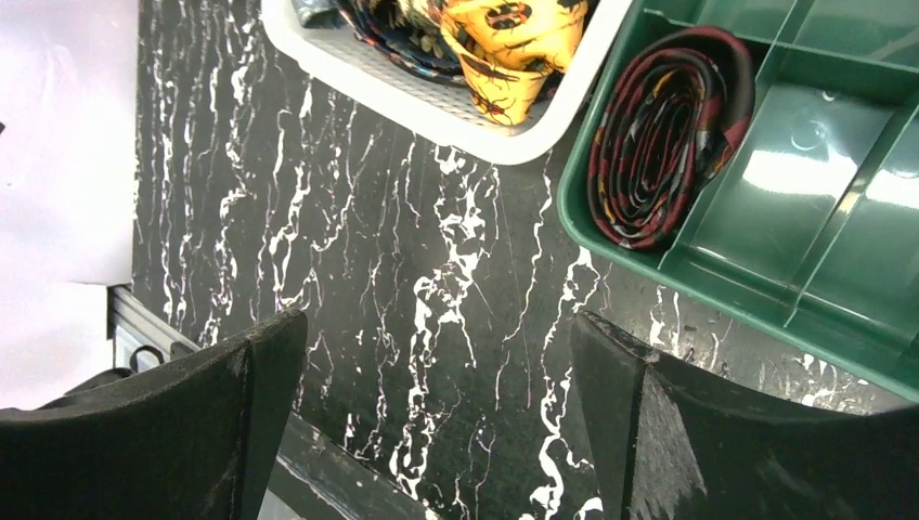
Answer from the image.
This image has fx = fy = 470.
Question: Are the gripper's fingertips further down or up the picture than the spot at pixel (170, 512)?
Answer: up

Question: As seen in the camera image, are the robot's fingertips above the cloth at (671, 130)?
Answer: no

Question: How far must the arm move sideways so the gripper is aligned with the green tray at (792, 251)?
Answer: 19.7 centimetres right

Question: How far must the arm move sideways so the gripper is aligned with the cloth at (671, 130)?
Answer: 12.7 centimetres right

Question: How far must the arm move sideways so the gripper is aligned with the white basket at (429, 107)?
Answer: 0.8 centimetres left

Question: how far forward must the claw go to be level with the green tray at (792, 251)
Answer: around 9.0 centimetres

